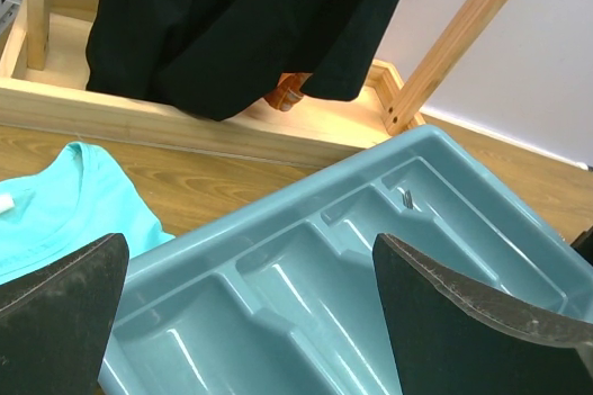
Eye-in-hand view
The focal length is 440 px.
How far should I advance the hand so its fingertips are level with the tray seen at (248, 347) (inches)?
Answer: Around 2.0 in forward.
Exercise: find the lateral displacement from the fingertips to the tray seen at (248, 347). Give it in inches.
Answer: It comes to 0.4 in left.
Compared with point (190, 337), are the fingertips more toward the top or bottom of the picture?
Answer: The fingertips are closer to the top edge than point (190, 337).
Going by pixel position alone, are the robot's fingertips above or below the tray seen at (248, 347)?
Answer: The robot's fingertips appear above the tray seen at (248, 347) in the frame.
